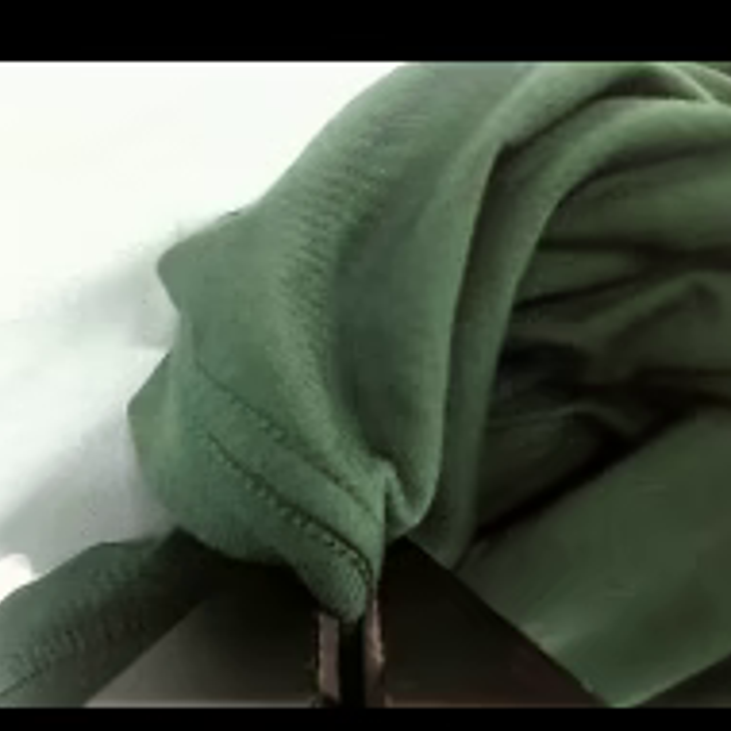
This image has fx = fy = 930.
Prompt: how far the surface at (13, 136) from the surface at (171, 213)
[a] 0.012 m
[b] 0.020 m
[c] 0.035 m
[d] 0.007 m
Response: [c] 0.035 m

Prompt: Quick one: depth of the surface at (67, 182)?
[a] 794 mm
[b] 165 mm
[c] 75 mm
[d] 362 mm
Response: [b] 165 mm

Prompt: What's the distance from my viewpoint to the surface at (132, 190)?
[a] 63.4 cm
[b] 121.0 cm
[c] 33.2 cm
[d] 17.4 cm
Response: [d] 17.4 cm

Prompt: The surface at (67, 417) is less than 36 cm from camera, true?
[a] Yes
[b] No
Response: [a] Yes

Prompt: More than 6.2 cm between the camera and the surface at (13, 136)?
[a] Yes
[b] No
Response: [a] Yes

